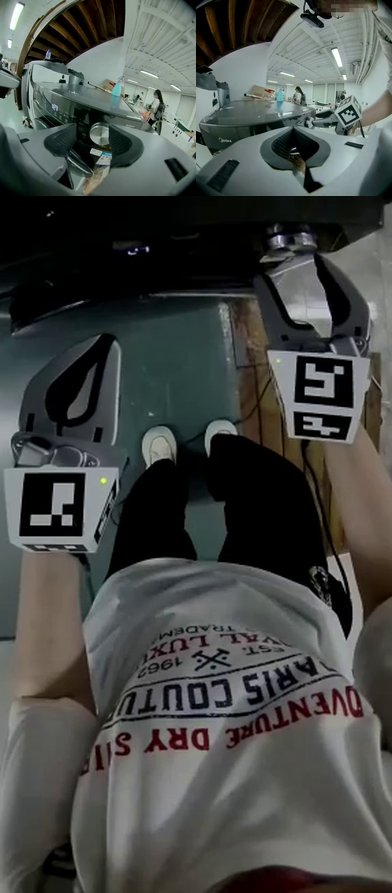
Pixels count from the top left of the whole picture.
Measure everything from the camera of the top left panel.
<question>nearer the camera? the washing machine at pixel (65, 100) or the silver dial at pixel (100, 134)
[A] the washing machine
[B] the silver dial</question>
<answer>[B]</answer>
<question>How far is the spot at (100, 65) from me, looking through this camera?
[A] 1.514 metres
[B] 2.563 metres</question>
<answer>[A]</answer>
<question>Could you check if the spot at (90, 119) is closer to the camera than 0.1 metres?
[A] Yes
[B] No</question>
<answer>[B]</answer>
